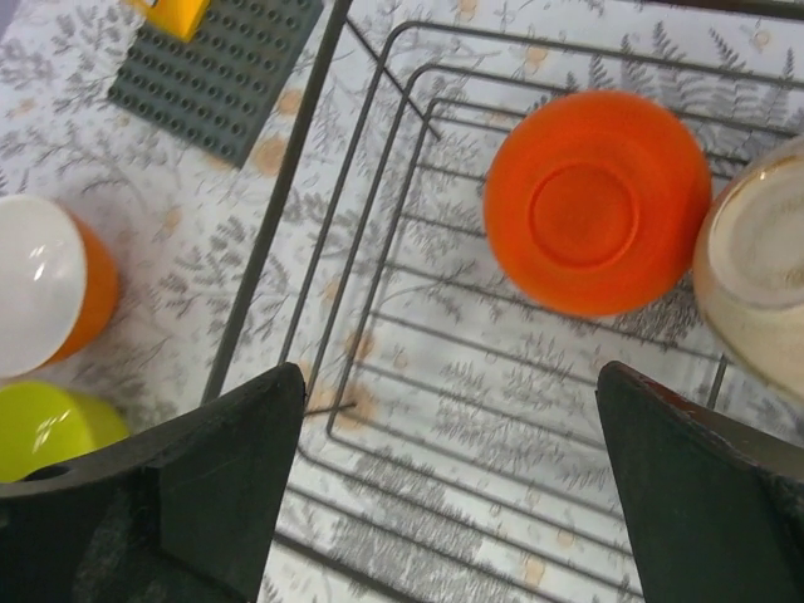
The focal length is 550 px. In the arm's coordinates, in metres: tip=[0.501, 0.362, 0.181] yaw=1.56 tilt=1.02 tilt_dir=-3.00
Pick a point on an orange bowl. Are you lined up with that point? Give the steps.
Orange bowl: at (597, 191)
Going straight down, the gripper lands at: (524, 376)
Error right in the image ~ 0.043 m
Error up in the image ~ 0.076 m
Image right, in the arm's axes = (cos(yaw), sin(yaw)) = (cos(1.56), sin(1.56)) = (0.011, 1.000)
Image up, in the arm's axes = (-sin(yaw), cos(yaw)) = (-1.000, 0.011)
Move = error right * image right + error up * image up = 0.043 * (0.011, 1.000) + 0.076 * (-1.000, 0.011) = (-0.076, 0.044) m
Goal = tip + move = (0.501, 0.362) + (-0.076, 0.044) = (0.425, 0.406) m
Length of the move = sqrt((-0.076)**2 + 0.044**2) = 0.088 m
Lined up (within 0.02 m)? 0.088 >= 0.02, so no
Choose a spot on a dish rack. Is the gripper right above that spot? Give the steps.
Dish rack: at (456, 449)
Going straight down, the gripper lands at: (524, 376)
Error right in the image ~ -0.042 m
Error up in the image ~ -0.042 m
Image right, in the arm's axes = (cos(yaw), sin(yaw)) = (cos(1.56), sin(1.56)) = (0.011, 1.000)
Image up, in the arm's axes = (-sin(yaw), cos(yaw)) = (-1.000, 0.011)
Move = error right * image right + error up * image up = -0.042 * (0.011, 1.000) + (-0.042) * (-1.000, 0.011) = (0.042, -0.042) m
Goal = tip + move = (0.501, 0.362) + (0.042, -0.042) = (0.543, 0.320) m
Length of the move = sqrt(0.042**2 + (-0.042)**2) = 0.059 m
Lined up (within 0.02 m)? 0.059 >= 0.02, so no
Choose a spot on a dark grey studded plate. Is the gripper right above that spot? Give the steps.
Dark grey studded plate: at (201, 87)
Going straight down, the gripper lands at: (524, 376)
Error right in the image ~ -0.217 m
Error up in the image ~ 0.200 m
Image right, in the arm's axes = (cos(yaw), sin(yaw)) = (cos(1.56), sin(1.56)) = (0.011, 1.000)
Image up, in the arm's axes = (-sin(yaw), cos(yaw)) = (-1.000, 0.011)
Move = error right * image right + error up * image up = -0.217 * (0.011, 1.000) + 0.200 * (-1.000, 0.011) = (-0.202, -0.215) m
Goal = tip + move = (0.501, 0.362) + (-0.202, -0.215) = (0.299, 0.147) m
Length of the move = sqrt((-0.202)**2 + (-0.215)**2) = 0.295 m
Lined up (within 0.02 m)? 0.295 >= 0.02, so no
